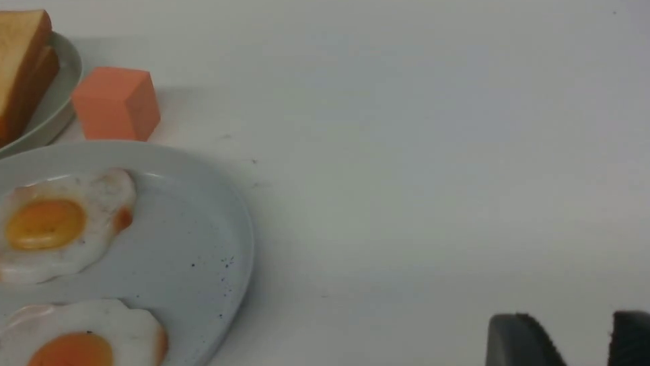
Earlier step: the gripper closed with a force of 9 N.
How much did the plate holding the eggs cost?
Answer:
Can't tell from the photo.
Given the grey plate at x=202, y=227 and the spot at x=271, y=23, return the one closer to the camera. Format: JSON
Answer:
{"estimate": "grey plate at x=202, y=227"}
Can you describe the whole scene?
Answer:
A pale grey plate with two fried eggs sits at the left of a white surface, with sliced bread on another dish behind it. A small orange-pink block stands near the two dishes. The rest of the surface is mostly empty, and dark gripper tips show at the bottom right.
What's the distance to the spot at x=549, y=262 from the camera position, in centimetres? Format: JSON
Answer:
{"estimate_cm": 30.5}
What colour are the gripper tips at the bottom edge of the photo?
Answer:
The gripper tips are dark grey or black.
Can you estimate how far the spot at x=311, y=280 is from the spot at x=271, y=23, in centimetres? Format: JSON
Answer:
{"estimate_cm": 27.8}
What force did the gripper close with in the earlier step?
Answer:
The gripper closed with a force of 9 N.
